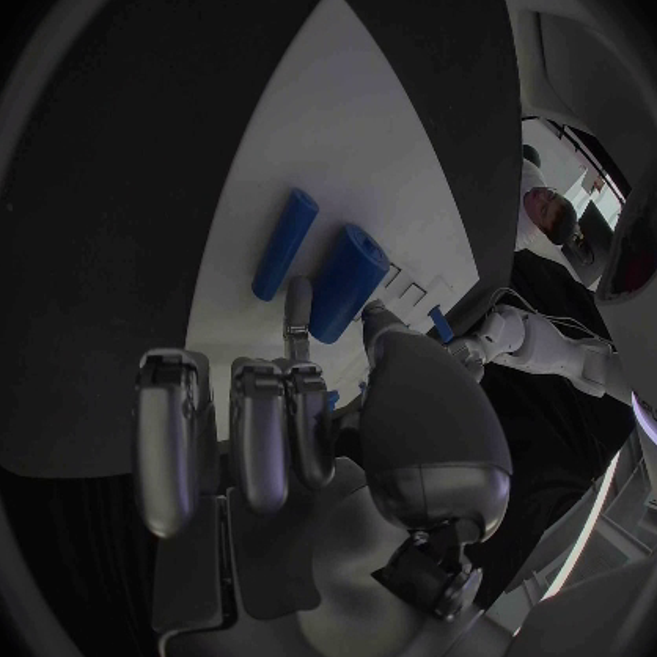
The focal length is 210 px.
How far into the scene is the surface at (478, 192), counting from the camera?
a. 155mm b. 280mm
a
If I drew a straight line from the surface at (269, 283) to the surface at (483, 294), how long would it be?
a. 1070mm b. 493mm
b
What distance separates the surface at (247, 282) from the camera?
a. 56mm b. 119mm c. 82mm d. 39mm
b
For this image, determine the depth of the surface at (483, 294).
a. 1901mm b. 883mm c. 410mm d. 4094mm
c
